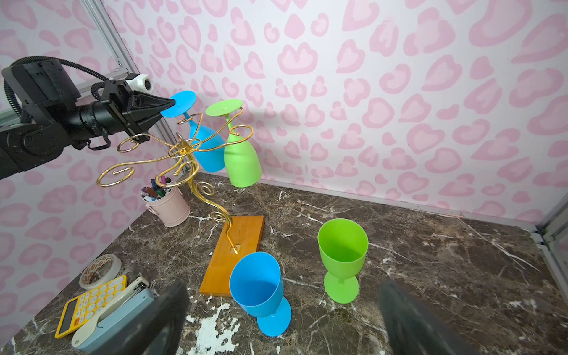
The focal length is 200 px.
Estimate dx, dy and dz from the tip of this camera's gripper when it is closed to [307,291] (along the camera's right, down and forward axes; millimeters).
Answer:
(57, 187, 353)

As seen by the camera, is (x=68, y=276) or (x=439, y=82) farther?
(x=68, y=276)

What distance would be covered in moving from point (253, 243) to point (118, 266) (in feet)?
1.322

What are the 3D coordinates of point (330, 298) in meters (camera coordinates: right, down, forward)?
(0.104, 0.243, 0.430)

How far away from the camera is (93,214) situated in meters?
0.661

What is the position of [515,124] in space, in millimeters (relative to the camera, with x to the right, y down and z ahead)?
(463, -99, 392)

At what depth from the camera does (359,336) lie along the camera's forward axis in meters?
0.375

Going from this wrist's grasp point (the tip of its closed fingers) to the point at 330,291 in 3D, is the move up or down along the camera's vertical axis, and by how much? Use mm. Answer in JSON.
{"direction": "down", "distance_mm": 182}

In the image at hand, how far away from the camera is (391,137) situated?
0.501 meters

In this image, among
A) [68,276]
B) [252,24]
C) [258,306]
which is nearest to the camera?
[258,306]

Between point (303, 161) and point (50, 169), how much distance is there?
73.1 cm

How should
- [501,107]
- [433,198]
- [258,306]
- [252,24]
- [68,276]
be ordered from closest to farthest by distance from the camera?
[258,306] < [501,107] < [252,24] < [433,198] < [68,276]

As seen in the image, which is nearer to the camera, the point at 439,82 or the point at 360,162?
the point at 439,82

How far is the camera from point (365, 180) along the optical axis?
0.608 metres

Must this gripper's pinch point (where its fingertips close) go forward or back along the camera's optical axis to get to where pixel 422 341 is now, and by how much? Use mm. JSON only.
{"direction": "back", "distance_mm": 28}

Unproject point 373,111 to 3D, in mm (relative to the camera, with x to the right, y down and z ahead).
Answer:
(223, -151, 483)

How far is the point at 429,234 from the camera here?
0.496 meters

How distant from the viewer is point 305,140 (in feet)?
1.988

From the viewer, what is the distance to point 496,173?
456mm

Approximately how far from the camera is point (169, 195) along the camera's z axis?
61.0cm

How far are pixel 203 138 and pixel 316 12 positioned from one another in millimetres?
345

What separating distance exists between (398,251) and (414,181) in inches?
7.50

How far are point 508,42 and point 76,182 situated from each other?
107.6cm

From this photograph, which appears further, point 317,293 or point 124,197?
point 124,197

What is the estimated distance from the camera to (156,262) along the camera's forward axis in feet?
1.880

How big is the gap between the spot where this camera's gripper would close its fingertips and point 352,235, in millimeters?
310

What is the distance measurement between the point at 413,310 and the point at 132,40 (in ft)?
2.903
